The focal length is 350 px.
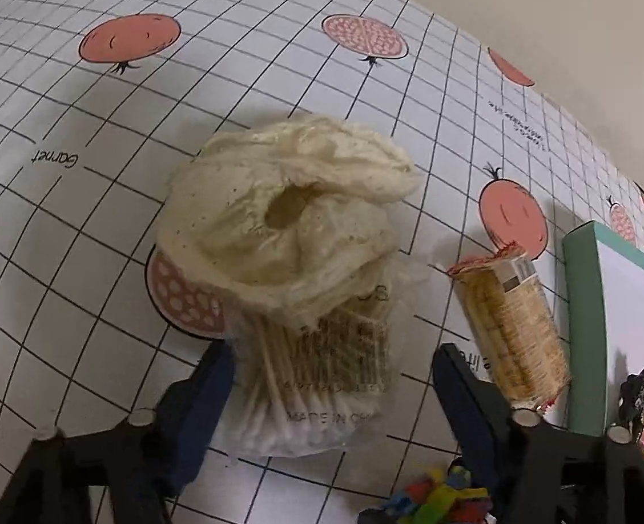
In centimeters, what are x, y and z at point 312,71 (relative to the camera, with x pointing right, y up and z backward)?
(-0.7, 12.3, -20.4)

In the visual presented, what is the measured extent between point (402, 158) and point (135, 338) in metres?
0.131

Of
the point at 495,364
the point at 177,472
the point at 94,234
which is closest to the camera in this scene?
the point at 177,472

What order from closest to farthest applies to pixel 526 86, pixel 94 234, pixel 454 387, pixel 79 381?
1. pixel 454 387
2. pixel 79 381
3. pixel 94 234
4. pixel 526 86

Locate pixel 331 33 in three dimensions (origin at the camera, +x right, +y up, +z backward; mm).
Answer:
(7, 173, -226)

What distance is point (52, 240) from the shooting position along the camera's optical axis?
126mm

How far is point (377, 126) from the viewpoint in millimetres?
202

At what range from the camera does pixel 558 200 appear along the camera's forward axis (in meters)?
0.241

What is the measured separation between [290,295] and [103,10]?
0.882 feet

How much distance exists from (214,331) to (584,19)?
472 mm

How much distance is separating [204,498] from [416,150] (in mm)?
216

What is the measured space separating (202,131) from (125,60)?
0.084 meters

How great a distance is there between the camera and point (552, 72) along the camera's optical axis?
31.8 centimetres

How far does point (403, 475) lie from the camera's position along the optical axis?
13.8 centimetres

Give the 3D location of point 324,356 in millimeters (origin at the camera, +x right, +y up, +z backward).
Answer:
(1, -31, -114)

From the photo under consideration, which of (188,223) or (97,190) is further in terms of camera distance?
(97,190)

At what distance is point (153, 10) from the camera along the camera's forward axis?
18.8 centimetres

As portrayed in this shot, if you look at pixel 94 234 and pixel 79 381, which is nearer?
pixel 79 381

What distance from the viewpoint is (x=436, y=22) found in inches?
11.09

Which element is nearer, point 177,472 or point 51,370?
point 177,472

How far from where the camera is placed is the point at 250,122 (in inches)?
6.96

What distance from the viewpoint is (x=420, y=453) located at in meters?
0.144

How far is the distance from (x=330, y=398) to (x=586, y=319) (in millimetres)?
192
